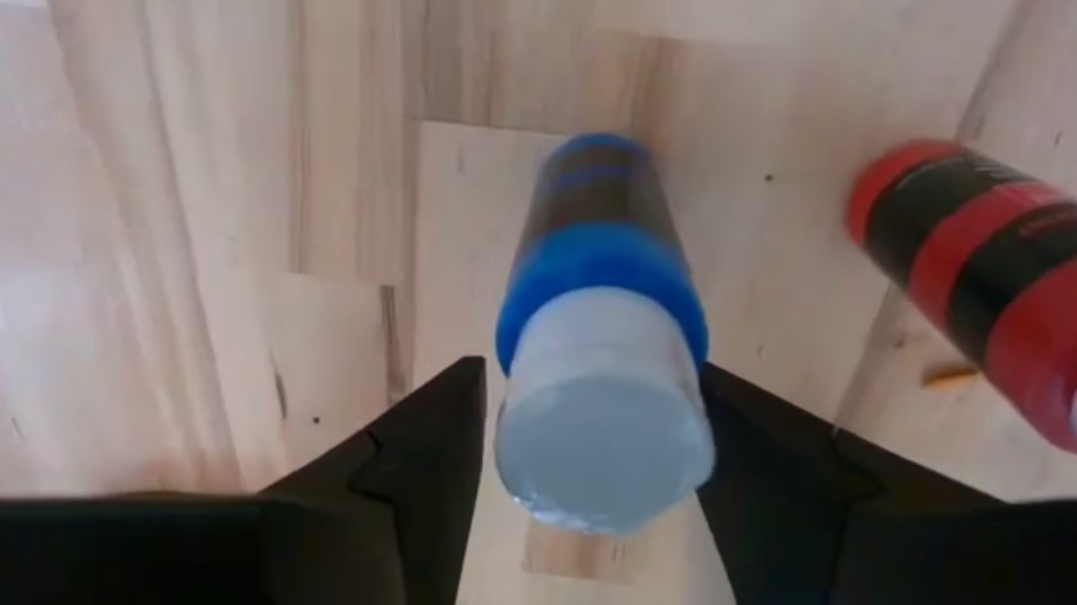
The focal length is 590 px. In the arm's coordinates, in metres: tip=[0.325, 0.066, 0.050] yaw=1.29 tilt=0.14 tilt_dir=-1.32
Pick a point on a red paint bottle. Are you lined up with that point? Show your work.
Red paint bottle: at (984, 242)
Going straight down, the gripper lands at: (593, 263)
Gap right in the picture ~ 0.072 m
Gap up in the picture ~ 0.026 m
Picture right, in the arm's axes = (cos(yaw), sin(yaw)) = (cos(1.29), sin(1.29)) = (0.277, 0.961)
Picture up, in the arm's axes = (-sin(yaw), cos(yaw)) = (-0.961, 0.277)
Move = gap right * picture right + gap up * picture up = 0.072 * (0.277, 0.961) + 0.026 * (-0.961, 0.277) = (-0.005, 0.076) m
Goal = tip + move = (0.325, 0.066) + (-0.005, 0.076) = (0.320, 0.142) m
Length of the move = sqrt((-0.005)**2 + 0.076**2) = 0.076 m
Lined up (within 0.02 m)? 0.076 >= 0.02, so no
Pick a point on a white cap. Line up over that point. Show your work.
White cap: at (604, 449)
Going straight down, the gripper lands at: (593, 263)
Gap right in the picture ~ 0.002 m
Gap up in the picture ~ 0.017 m (as if seen from straight overhead; perspective puts the point's pixel below the landing spot)
Picture right, in the arm's axes = (cos(yaw), sin(yaw)) = (cos(1.29), sin(1.29)) = (0.277, 0.961)
Picture up, in the arm's axes = (-sin(yaw), cos(yaw)) = (-0.961, 0.277)
Move = gap right * picture right + gap up * picture up = 0.002 * (0.277, 0.961) + 0.017 * (-0.961, 0.277) = (-0.016, 0.007) m
Goal = tip + move = (0.325, 0.066) + (-0.016, 0.007) = (0.309, 0.073) m
Length of the move = sqrt((-0.016)**2 + 0.007**2) = 0.017 m
Already lined up (within 0.02 m)? 0.017 < 0.02, so yes
